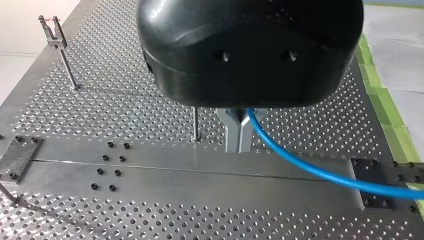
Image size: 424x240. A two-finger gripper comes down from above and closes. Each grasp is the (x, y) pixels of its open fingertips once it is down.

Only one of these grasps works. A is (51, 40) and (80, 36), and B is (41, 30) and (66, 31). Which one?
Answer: B

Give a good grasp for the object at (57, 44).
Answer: [[39, 32], [67, 29]]

